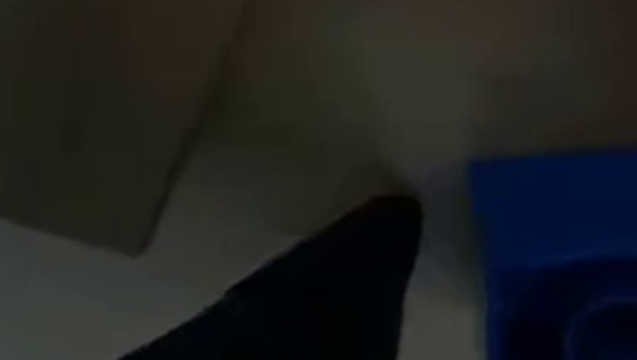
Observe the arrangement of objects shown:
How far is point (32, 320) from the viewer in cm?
11.9

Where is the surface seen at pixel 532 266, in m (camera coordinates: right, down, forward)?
(0.023, 0.010, 0.084)

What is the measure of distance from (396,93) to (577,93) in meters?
0.023

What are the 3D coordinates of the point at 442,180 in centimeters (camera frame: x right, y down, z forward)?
(1.6, 0.0, 10.3)

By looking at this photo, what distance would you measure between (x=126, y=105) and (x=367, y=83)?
0.027 metres

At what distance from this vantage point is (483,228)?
0.091 m

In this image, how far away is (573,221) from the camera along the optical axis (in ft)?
0.288

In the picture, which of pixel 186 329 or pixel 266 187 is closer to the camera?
pixel 186 329

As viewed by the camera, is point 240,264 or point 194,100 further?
point 240,264

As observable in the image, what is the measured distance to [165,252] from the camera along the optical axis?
11.1 cm

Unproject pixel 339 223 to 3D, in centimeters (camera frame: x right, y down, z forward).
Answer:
(0.3, 0.5, 9.9)

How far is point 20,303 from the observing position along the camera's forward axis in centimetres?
11.7

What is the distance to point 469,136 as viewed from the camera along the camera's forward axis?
0.098 meters

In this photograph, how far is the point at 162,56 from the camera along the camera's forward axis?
0.084 metres

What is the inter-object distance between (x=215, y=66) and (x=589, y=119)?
46 mm

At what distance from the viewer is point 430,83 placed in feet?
0.310

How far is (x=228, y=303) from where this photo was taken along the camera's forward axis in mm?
79
